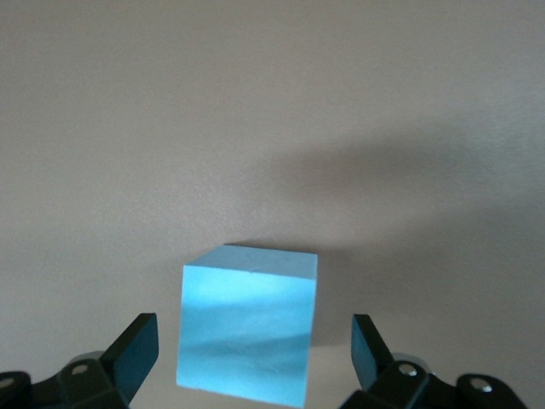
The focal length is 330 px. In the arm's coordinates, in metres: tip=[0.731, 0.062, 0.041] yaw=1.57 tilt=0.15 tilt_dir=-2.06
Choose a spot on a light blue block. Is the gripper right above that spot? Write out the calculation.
Light blue block: pixel (249, 297)
Going straight down, the gripper lands at: (254, 333)
Gap right in the image ≈ 0.001 m
Gap up in the image ≈ 0.023 m
Image right, in the arm's axes = (cos(yaw), sin(yaw)) = (cos(1.57), sin(1.57)) = (0.001, 1.000)
Image up, in the arm's axes = (-sin(yaw), cos(yaw)) = (-1.000, 0.001)
Move = gap right * image right + gap up * image up = 0.001 * (0.001, 1.000) + 0.023 * (-1.000, 0.001) = (-0.023, 0.001) m
Target = tip + move = (0.731, 0.062) + (-0.023, 0.001) = (0.708, 0.063) m
Length of the move = sqrt((-0.023)^2 + 0.001^2) = 0.023 m
Lined up (within 0.02 m)? 0.023 >= 0.02, so no
